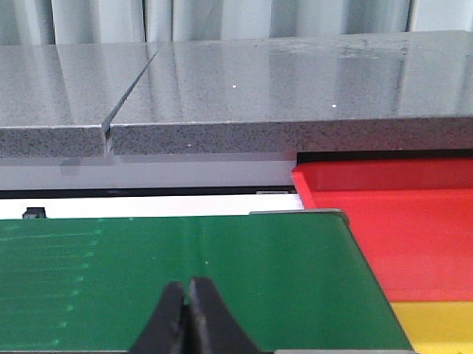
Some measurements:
Ignoring sideways offset, the green conveyor belt is ahead of the fingertips along the tool axis by 0.174 m.
Ignoring sideways offset, the yellow tray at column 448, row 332 is ahead of the fingertips along the tool axis by 0.182 m.
You point straight at the yellow tray after moving 0.184 m to the right and 0.142 m down.
